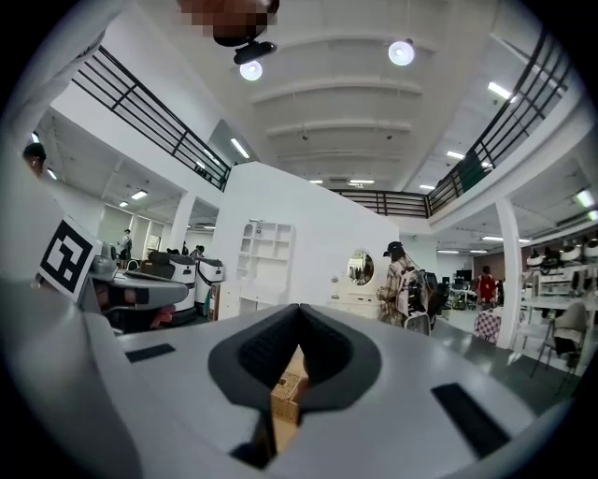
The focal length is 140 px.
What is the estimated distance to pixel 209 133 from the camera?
9.464 feet

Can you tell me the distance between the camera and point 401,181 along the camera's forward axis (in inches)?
196.93

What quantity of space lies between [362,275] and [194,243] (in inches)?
295.78

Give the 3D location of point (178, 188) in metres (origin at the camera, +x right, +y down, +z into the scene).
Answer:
(-2.547, -1.021, 2.341)

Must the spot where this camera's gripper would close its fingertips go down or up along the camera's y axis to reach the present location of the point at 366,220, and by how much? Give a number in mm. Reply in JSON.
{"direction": "up", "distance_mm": 352}

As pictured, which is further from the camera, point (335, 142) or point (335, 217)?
point (335, 142)

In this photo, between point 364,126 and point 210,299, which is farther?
point 364,126

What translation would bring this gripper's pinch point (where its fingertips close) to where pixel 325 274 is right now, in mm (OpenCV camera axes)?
(434, 575, 2190)

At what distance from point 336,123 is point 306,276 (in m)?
5.12

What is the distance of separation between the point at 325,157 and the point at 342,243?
5.16 meters

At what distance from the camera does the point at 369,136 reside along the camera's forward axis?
4.34 metres

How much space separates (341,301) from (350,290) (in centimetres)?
39.8

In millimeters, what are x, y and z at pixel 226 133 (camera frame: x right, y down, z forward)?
(-2725, -3847, 4187)

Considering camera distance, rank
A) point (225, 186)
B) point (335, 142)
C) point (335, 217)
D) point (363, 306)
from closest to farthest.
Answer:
point (363, 306)
point (335, 217)
point (225, 186)
point (335, 142)

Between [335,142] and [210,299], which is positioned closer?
[210,299]

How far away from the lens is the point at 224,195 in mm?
3347

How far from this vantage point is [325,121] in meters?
4.23

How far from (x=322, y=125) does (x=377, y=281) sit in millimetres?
5244

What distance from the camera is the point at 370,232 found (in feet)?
7.57

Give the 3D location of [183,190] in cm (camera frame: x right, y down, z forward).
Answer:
(-248.7, -99.7, 242.8)

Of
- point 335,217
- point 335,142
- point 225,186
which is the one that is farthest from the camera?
point 335,142

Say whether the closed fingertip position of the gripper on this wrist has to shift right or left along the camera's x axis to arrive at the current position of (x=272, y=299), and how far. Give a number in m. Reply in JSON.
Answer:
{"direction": "left", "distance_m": 0.379}

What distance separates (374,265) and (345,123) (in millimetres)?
4814

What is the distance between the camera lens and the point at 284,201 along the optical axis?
2796 mm

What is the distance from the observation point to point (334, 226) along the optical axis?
2.45m

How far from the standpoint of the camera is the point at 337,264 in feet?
7.53

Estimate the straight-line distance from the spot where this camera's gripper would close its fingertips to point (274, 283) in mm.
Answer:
2475
